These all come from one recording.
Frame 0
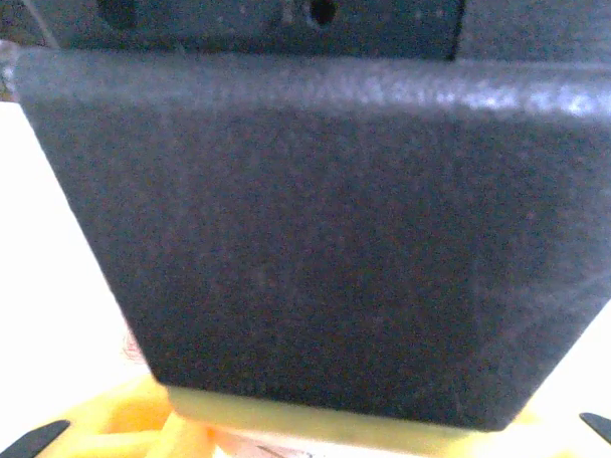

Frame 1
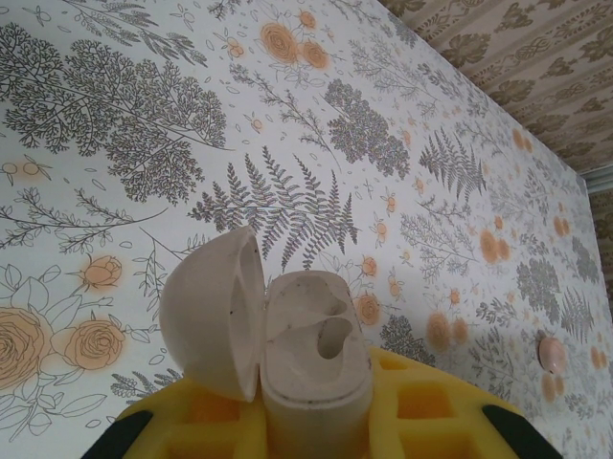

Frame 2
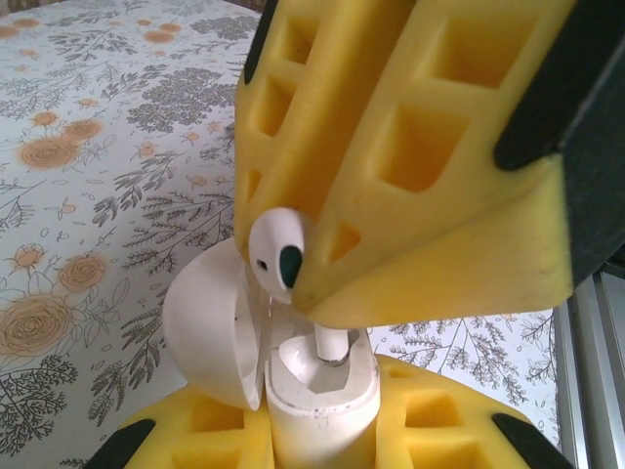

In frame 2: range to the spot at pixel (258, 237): 60 millimeters
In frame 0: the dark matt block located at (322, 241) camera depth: 40 millimeters
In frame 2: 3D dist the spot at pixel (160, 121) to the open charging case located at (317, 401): 387 millimeters
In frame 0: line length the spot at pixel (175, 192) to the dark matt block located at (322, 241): 15 millimeters
